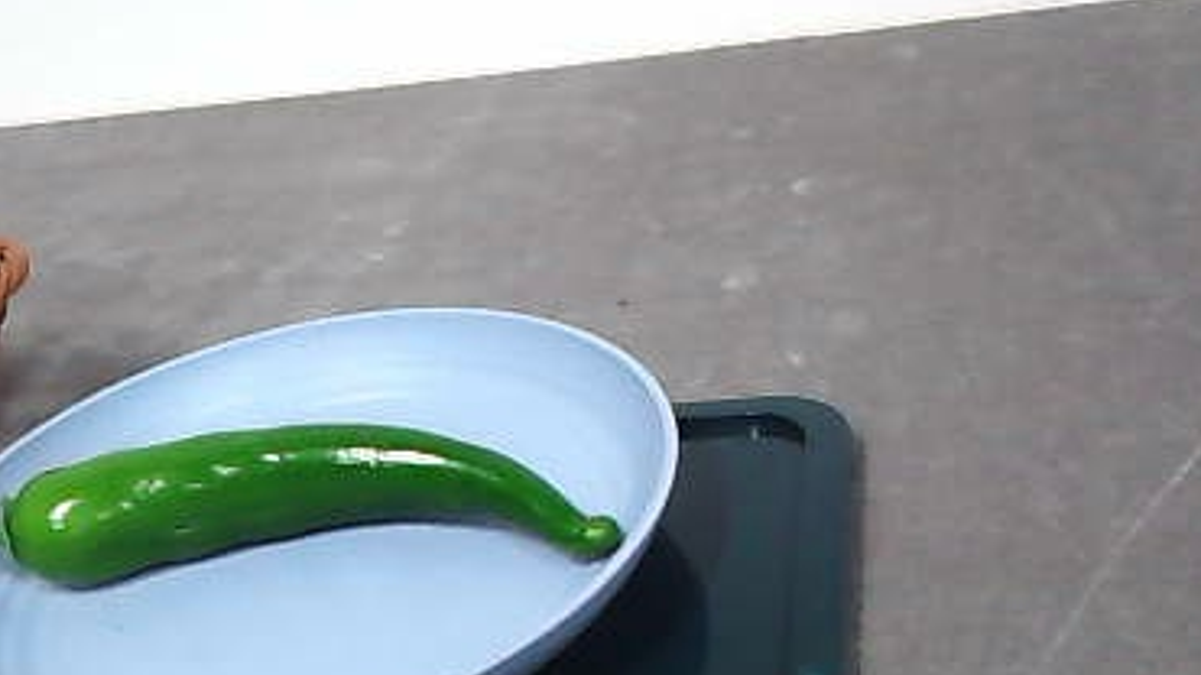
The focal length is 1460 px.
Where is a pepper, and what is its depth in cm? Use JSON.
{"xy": [118, 514], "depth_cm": 38.1}
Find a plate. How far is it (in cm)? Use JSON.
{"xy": [300, 653], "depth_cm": 36.0}
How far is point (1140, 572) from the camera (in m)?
0.336
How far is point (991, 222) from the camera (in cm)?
50.1
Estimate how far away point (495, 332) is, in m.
0.428
